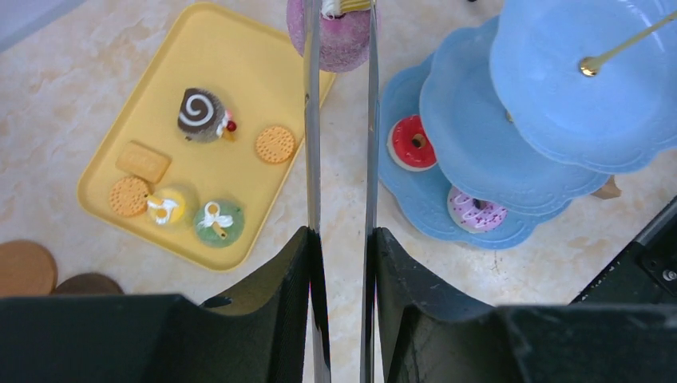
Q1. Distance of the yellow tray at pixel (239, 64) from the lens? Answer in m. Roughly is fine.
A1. 0.45m

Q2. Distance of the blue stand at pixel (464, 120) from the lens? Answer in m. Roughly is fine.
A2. 0.34m

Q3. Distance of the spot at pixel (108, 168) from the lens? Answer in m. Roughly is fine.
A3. 0.41m

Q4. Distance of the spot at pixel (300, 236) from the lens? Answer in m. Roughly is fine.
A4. 0.13m

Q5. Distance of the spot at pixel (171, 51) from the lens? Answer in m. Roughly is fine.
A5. 0.45m

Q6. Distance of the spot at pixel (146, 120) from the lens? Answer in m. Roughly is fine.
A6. 0.43m

